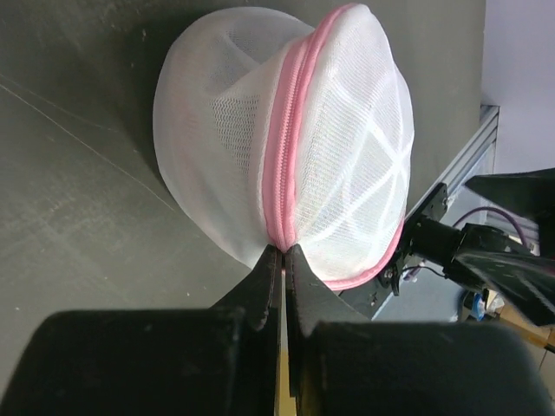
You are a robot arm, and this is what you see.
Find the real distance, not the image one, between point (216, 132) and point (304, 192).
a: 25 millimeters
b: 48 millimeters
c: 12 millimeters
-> b
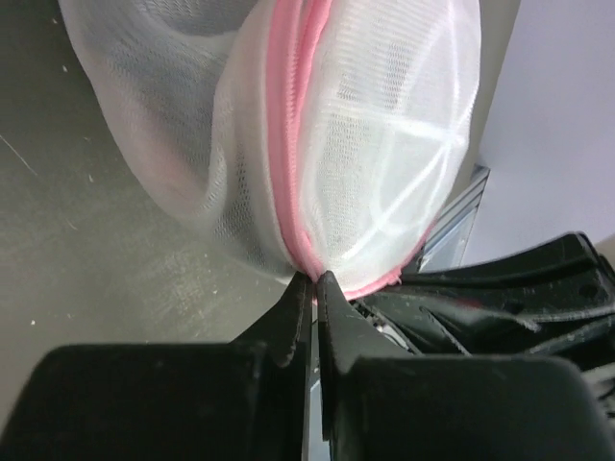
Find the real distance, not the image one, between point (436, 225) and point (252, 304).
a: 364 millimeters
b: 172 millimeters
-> a
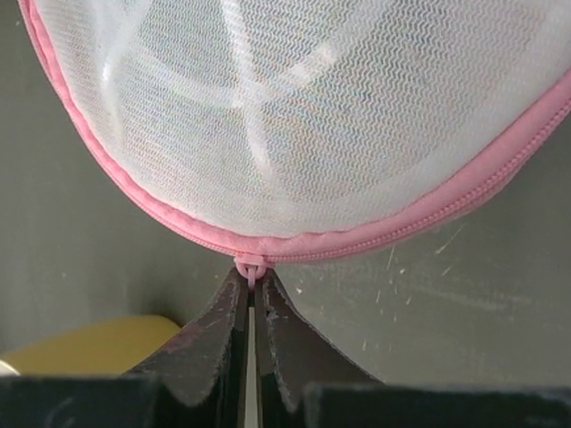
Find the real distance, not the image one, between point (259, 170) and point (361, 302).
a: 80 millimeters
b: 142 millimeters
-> b
